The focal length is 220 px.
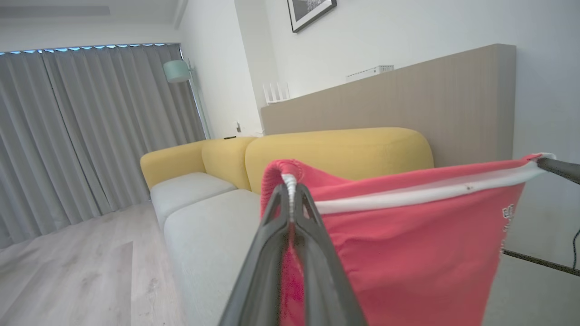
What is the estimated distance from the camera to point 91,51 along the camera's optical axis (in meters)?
2.500

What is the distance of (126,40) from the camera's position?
103.80 inches

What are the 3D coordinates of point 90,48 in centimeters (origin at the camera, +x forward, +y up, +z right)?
(249.7, 148.3, -235.9)

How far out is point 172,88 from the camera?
304.0 centimetres

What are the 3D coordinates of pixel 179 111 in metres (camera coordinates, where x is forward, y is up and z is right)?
(3.113, 0.877, -1.561)

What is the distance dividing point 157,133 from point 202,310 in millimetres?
2999

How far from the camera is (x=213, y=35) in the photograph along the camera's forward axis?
6.757 feet

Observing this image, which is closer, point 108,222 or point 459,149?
point 459,149

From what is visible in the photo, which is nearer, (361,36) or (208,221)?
(208,221)

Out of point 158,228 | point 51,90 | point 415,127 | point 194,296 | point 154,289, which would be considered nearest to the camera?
point 194,296

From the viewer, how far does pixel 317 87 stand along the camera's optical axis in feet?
5.196

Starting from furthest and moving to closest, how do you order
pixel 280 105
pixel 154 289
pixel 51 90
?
pixel 51 90 > pixel 280 105 > pixel 154 289

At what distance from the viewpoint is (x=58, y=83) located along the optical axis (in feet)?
7.750

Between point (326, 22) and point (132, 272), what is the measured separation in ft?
6.547

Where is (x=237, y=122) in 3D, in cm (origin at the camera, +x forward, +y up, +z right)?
(220.1, 51.2, -52.4)

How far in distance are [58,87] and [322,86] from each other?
117.46 inches

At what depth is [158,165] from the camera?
2.333 meters

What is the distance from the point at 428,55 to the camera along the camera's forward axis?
0.984m

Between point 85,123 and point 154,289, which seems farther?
point 85,123

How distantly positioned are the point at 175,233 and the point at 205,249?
1.101ft

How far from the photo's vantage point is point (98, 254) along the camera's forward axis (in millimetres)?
1701

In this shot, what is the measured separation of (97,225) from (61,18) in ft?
7.595

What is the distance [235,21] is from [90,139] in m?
2.298
